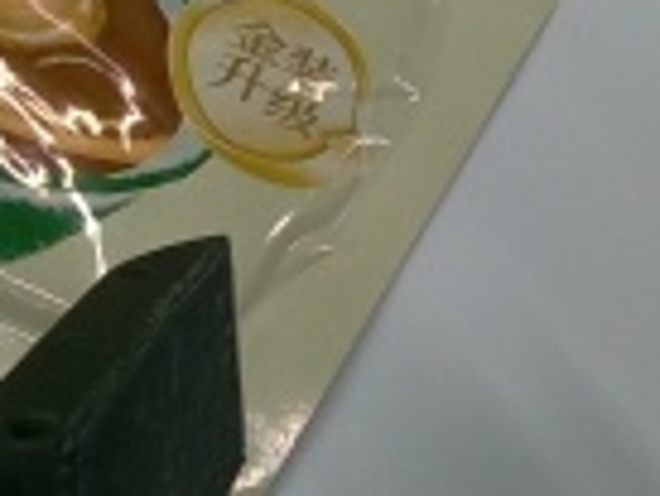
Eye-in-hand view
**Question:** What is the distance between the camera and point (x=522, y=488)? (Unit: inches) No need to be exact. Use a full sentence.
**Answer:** The camera is separated from point (x=522, y=488) by 5 inches.

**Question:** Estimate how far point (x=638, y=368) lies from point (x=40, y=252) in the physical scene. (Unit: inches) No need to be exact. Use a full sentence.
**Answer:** Point (x=40, y=252) and point (x=638, y=368) are 3 inches apart.

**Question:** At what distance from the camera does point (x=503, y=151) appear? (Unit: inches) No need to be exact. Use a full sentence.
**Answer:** Relative to the camera, point (x=503, y=151) sits at a depth of 6 inches.

